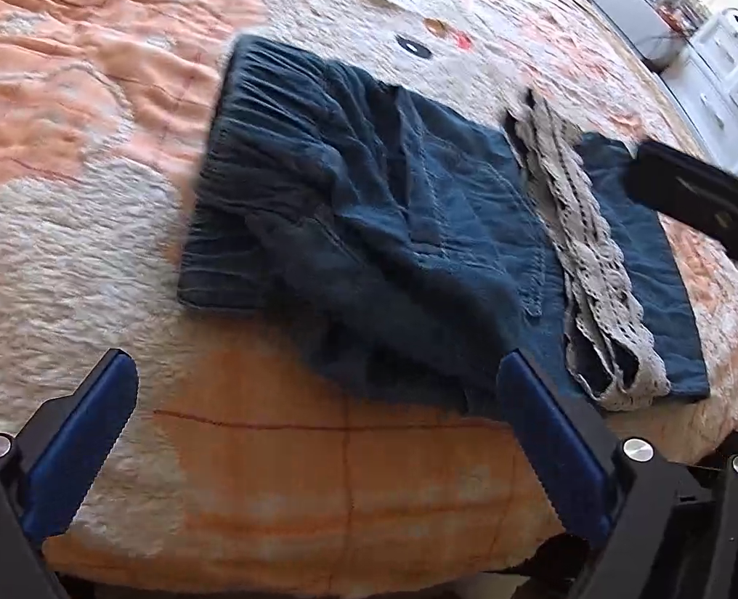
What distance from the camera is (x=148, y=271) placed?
14.2cm

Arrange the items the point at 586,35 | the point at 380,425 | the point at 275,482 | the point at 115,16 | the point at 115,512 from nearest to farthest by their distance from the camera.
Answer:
1. the point at 115,512
2. the point at 275,482
3. the point at 380,425
4. the point at 115,16
5. the point at 586,35

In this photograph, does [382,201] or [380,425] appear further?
[380,425]

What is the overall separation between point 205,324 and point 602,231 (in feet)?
0.740

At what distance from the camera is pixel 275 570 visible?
14.0cm

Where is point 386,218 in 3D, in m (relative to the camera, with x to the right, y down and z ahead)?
(0.006, -0.026, 0.140)

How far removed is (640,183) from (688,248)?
15.39 inches

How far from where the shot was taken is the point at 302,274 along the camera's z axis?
0.130 meters

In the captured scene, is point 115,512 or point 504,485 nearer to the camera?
point 115,512

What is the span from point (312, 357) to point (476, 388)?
62 mm

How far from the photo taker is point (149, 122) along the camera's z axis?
17.3 centimetres

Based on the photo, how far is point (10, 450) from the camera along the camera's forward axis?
0.194ft

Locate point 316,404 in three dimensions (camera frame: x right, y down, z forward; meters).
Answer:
(-0.018, 0.038, 0.157)

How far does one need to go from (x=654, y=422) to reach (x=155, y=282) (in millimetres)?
303

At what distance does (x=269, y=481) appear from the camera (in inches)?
5.55

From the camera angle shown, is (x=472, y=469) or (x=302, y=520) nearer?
(x=302, y=520)

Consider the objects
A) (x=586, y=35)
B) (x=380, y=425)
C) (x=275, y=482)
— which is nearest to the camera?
(x=275, y=482)

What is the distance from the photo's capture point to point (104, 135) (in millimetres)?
156

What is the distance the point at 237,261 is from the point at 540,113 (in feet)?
0.742

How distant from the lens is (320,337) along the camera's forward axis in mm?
140

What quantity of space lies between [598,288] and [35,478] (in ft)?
0.801

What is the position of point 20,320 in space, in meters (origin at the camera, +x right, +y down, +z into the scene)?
(-0.110, 0.011, 0.112)

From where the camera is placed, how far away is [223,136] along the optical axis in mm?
118
